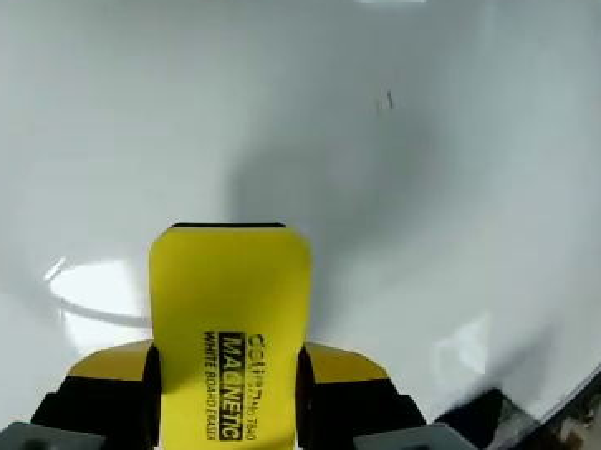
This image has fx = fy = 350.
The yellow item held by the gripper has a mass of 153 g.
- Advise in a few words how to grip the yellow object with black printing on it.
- Hold it firmly by its sides.
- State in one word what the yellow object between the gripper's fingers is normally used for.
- Erasing
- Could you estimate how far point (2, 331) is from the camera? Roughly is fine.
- 0.15 m
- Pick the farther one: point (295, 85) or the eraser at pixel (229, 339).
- point (295, 85)
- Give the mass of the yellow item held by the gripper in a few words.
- 153 g
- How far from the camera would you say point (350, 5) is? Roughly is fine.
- 0.17 m
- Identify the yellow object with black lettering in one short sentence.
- It is a magnetic whiteboard eraser.
